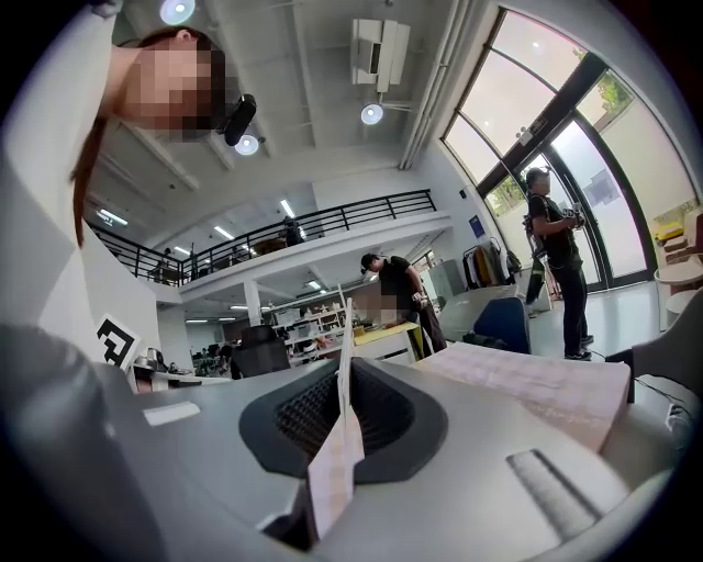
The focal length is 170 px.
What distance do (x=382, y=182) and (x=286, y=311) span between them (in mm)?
4505

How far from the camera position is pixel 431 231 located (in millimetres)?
3961

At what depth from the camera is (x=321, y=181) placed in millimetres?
4580

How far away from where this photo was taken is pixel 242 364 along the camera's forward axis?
109.5 centimetres

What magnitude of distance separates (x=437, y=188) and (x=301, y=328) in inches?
202.86

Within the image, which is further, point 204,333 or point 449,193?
point 204,333

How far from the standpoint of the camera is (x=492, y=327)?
85.8 centimetres

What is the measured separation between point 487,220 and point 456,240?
3.784 feet

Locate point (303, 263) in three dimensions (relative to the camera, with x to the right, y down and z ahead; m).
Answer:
(-1.072, -0.314, 3.682)

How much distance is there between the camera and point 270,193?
440.5cm

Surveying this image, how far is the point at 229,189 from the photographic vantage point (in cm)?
419.9

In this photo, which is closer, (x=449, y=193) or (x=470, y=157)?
(x=470, y=157)

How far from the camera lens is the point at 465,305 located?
2.791m

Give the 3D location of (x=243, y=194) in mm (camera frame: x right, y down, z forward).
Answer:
(-3287, -2542, 4236)

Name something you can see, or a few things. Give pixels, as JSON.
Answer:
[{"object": "card", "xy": [344, 428]}]

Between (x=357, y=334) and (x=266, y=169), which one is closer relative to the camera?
(x=357, y=334)

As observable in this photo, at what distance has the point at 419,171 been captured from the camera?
451.9 centimetres

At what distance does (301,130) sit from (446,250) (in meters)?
5.630
